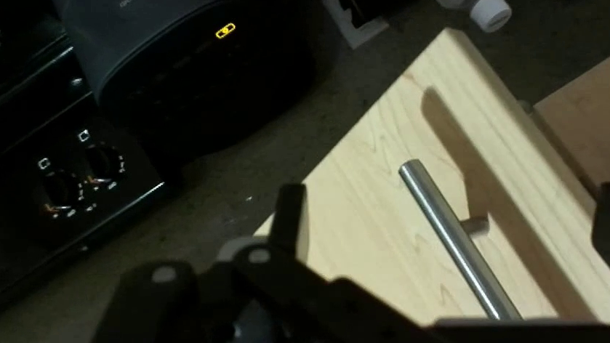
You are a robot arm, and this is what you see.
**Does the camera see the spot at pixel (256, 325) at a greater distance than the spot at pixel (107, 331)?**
Yes

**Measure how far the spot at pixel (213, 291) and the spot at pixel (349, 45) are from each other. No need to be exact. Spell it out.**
Seventy-eight centimetres

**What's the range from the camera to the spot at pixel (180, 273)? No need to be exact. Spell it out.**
Eleven centimetres

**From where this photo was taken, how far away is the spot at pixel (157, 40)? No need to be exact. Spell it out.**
Sixty-one centimetres

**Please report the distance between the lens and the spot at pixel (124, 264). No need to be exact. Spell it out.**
Eighty-nine centimetres

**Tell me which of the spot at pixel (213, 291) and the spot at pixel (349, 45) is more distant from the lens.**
The spot at pixel (349, 45)

